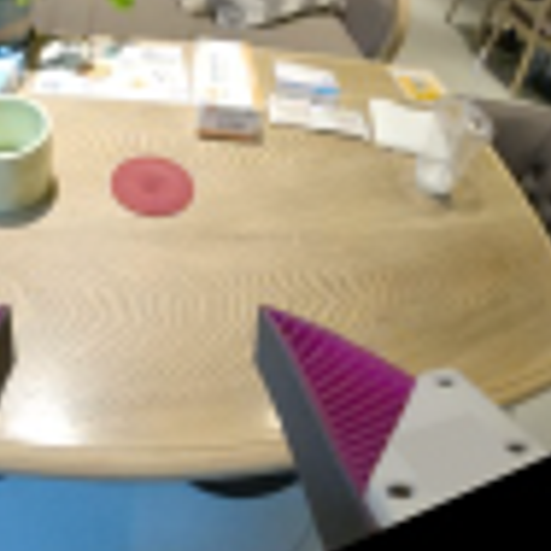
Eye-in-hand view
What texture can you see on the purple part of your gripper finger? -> It has a row of parallel ridges.
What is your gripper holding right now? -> Nothing
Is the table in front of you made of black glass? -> No, the table has a light wood-grain top.
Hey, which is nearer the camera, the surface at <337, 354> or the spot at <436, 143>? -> The surface at <337, 354>
